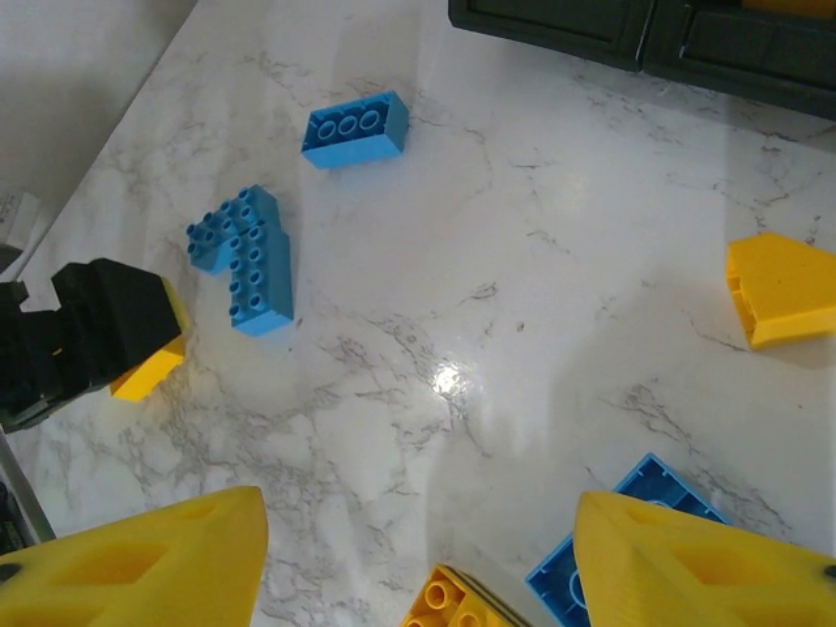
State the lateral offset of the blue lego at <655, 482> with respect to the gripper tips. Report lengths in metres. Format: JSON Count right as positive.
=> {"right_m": 0.080}
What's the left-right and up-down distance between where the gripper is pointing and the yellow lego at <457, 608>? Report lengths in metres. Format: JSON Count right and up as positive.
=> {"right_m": 0.014, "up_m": -0.108}
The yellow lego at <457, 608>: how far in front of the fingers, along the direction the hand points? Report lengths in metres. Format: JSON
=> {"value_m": 0.060}
